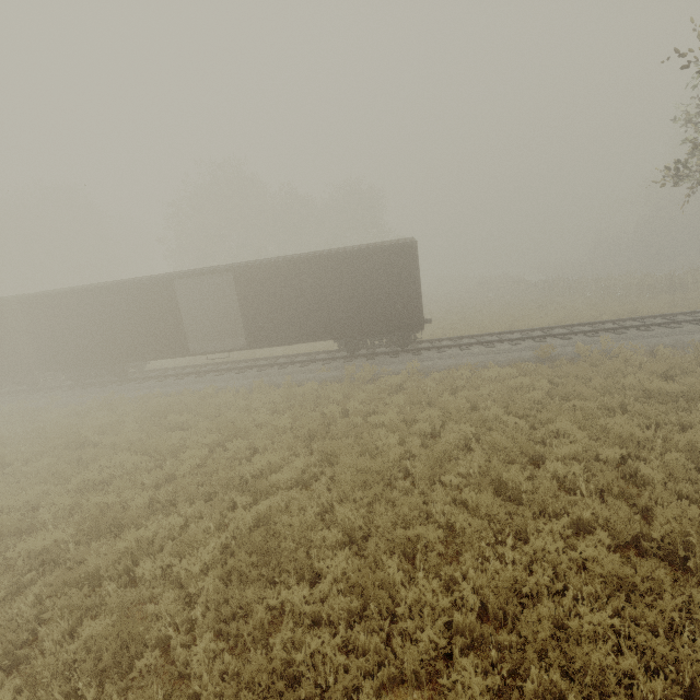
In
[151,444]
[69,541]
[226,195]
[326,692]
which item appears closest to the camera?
[326,692]

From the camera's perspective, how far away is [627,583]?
4266 millimetres

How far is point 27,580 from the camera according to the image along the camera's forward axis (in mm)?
6020

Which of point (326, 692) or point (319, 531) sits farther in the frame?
point (319, 531)

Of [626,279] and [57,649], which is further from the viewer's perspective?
[626,279]

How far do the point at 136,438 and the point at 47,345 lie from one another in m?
10.3

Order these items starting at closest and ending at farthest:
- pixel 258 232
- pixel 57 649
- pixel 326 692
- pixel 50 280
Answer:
pixel 326 692
pixel 57 649
pixel 258 232
pixel 50 280

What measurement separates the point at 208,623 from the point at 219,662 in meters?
0.77

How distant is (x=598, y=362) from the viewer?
473 inches

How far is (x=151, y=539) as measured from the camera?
6324mm

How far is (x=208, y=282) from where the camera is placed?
61.7ft

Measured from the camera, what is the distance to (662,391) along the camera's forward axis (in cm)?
928

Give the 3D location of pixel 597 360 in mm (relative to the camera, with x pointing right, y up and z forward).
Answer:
(8765, -368, 12383)

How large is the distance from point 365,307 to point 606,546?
1132 centimetres

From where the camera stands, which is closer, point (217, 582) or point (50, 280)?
point (217, 582)

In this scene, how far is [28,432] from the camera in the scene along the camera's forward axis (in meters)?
12.8

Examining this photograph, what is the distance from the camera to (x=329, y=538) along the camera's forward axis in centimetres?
571

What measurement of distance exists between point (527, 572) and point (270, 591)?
3.56 m

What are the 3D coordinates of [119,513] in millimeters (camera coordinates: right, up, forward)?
(-4641, -3296, 7055)

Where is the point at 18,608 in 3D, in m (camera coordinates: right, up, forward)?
(-5.03, -3.92, 5.30)

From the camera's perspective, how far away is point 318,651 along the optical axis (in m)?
4.41
